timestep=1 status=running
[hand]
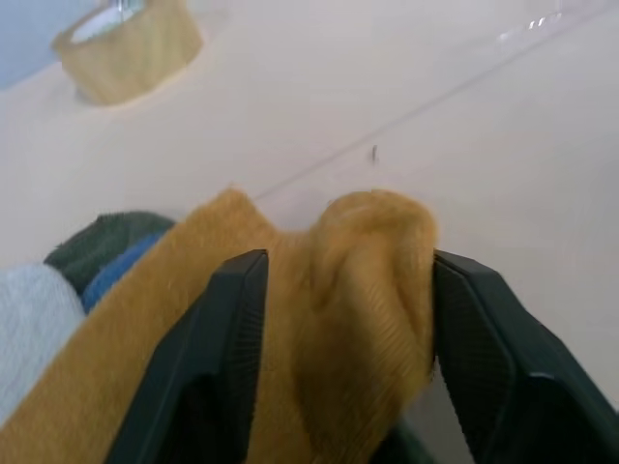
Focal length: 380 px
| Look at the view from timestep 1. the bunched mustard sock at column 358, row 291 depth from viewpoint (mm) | 89 |
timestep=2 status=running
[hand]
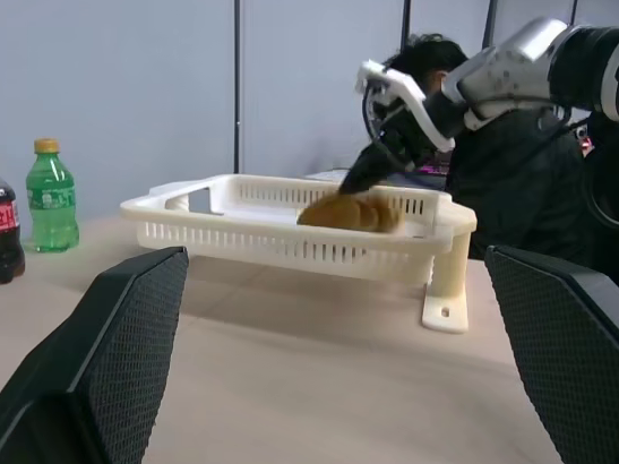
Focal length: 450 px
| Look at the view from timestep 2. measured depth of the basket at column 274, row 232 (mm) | 417 |
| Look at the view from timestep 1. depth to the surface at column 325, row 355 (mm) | 89 |
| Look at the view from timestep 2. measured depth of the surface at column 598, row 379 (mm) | 65 |
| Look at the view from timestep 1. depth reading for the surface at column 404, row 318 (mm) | 84 |
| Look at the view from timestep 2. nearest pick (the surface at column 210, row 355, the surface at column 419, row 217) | surface at column 210, row 355 |
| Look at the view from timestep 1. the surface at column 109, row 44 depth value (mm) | 278 |
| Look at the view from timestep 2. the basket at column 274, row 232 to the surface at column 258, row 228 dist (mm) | 16 |
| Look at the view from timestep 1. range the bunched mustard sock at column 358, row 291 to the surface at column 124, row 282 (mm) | 65 |
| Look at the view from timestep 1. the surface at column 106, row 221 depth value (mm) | 166 |
